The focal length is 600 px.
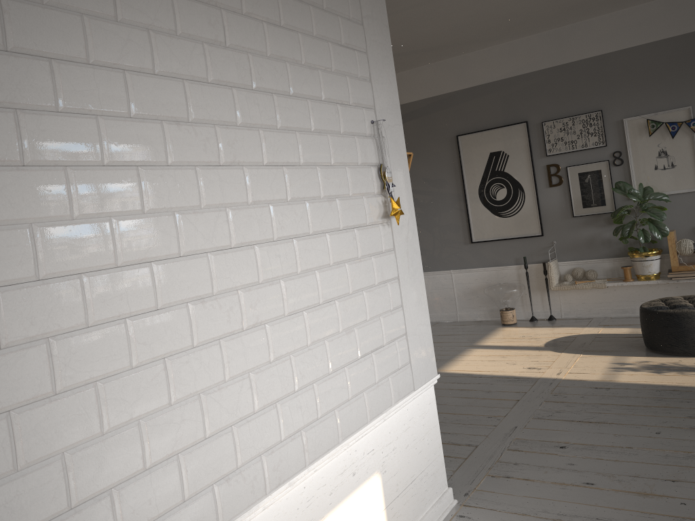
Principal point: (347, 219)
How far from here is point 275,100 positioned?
197 cm

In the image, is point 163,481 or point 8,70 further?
point 163,481

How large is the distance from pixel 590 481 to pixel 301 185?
6.50 feet

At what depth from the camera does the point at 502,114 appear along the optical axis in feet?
21.5

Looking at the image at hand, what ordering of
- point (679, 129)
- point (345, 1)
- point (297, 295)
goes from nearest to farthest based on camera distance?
1. point (297, 295)
2. point (345, 1)
3. point (679, 129)

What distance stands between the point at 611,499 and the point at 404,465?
94 centimetres

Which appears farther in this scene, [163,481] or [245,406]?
[245,406]

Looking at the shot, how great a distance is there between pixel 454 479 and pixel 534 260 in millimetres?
3897

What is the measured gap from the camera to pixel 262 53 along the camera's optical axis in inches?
76.5

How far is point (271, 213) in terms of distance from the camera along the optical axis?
1.89 m

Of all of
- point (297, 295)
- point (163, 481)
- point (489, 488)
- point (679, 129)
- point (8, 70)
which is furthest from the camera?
point (679, 129)

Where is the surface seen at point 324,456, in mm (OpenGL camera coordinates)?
(-77, -775, -1964)

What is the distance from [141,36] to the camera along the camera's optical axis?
5.04 feet

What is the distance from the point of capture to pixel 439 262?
23.2 feet

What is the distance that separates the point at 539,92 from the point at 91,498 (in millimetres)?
5963

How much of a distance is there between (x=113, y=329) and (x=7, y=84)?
570 millimetres

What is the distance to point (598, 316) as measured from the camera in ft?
20.2

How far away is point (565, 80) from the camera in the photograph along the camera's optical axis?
6165 millimetres

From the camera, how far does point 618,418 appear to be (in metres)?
3.45

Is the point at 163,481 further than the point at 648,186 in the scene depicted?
No

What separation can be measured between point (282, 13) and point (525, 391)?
10.4ft

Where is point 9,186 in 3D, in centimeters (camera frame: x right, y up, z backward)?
(-68, 7, -121)

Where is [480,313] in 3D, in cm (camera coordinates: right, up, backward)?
(152, -107, -683)
